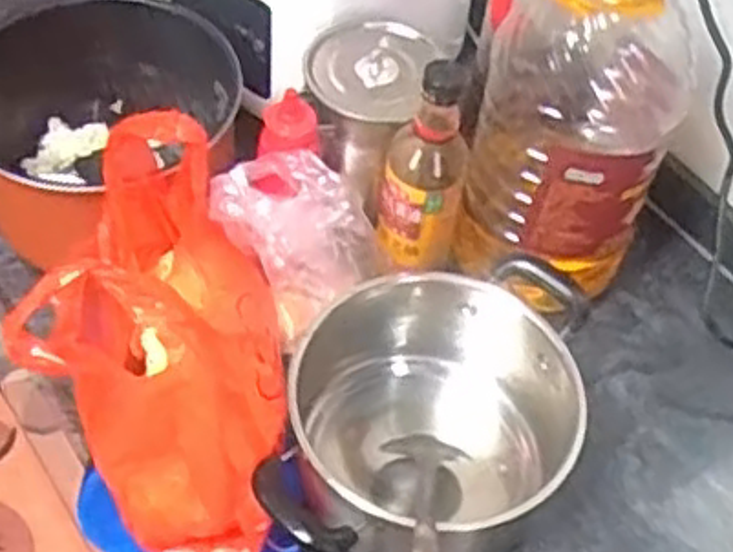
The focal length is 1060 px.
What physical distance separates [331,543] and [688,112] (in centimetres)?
41.6

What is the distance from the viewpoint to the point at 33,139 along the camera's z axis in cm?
108.4

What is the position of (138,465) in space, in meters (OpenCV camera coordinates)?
(-0.154, 0.128, 0.717)

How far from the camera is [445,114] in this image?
2.625 feet

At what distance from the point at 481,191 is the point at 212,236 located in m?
0.252

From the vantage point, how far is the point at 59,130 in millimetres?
1028

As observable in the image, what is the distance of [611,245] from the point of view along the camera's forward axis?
35.32 inches

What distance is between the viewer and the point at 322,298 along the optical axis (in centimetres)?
86.1

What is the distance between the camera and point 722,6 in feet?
2.957

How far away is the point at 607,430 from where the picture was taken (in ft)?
2.889

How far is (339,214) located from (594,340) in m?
0.271

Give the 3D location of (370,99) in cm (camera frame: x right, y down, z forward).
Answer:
(0.3, -15.6, 92.9)

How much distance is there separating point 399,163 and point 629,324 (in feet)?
0.885

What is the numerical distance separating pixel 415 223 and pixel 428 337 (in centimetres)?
9.6

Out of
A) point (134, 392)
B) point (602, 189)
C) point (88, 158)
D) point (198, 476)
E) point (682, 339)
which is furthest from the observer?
point (88, 158)

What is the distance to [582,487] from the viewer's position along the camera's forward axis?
33.72 inches

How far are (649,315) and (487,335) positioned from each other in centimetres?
17.9

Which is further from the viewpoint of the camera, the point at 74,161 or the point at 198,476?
the point at 74,161

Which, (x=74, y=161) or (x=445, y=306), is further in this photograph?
(x=74, y=161)

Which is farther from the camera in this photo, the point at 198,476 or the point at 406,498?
the point at 406,498

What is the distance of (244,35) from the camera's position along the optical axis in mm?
1064

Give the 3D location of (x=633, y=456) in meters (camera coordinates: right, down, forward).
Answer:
(0.220, 0.149, 0.882)

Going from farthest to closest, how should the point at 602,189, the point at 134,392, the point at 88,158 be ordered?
the point at 88,158 → the point at 602,189 → the point at 134,392
